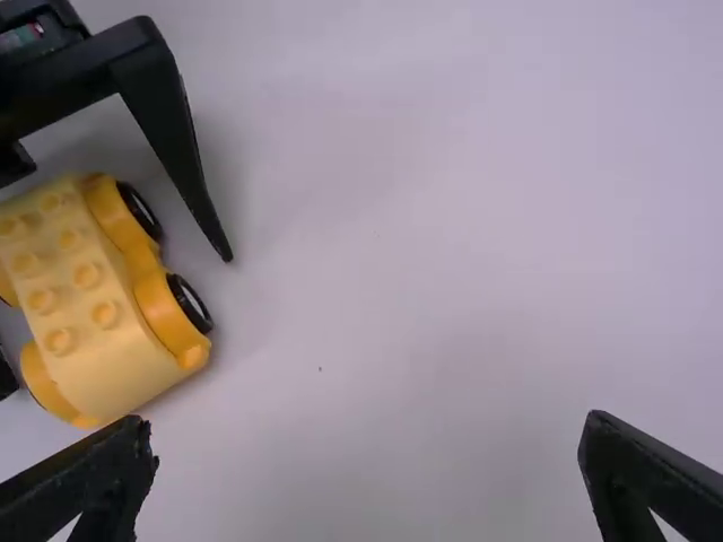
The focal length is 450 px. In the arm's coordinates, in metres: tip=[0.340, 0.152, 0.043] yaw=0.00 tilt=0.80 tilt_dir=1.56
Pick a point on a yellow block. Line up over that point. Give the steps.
Yellow block: pixel (98, 358)
Spot straight below the gripper: (364, 436)
Error right in the image: about -0.086 m
Error up in the image: about 0.024 m
Image right, in the arm's axes = (cos(yaw), sin(yaw)) = (cos(0.00), sin(0.00)) = (1.000, 0.000)
Image up, in the arm's axes = (-sin(yaw), cos(yaw)) = (0.000, 1.000)
Move = error right * image right + error up * image up = -0.086 * (1.000, 0.000) + 0.024 * (0.000, 1.000) = (-0.086, 0.024) m
New position = tip + move = (0.340, 0.152) + (-0.086, 0.024) = (0.254, 0.176) m
Length of the move = sqrt((-0.086)^2 + 0.024^2) = 0.089 m
Lined up to begin with (within 0.02 m)? 0.089 >= 0.02, so no
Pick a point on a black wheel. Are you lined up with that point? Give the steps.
Black wheel: pixel (189, 302)
Spot straight below the gripper: (364, 436)
Error right in the image: about -0.064 m
Error up in the image: about 0.047 m
Image right, in the arm's axes = (cos(yaw), sin(yaw)) = (cos(0.00), sin(0.00)) = (1.000, 0.000)
Image up, in the arm's axes = (-sin(yaw), cos(yaw)) = (0.000, 1.000)
Move = error right * image right + error up * image up = -0.064 * (1.000, 0.000) + 0.047 * (0.000, 1.000) = (-0.064, 0.047) m
New position = tip + move = (0.340, 0.152) + (-0.064, 0.047) = (0.276, 0.199) m
Length of the move = sqrt((-0.064)^2 + 0.047^2) = 0.079 m
Lined up (within 0.02 m)? 0.079 >= 0.02, so no
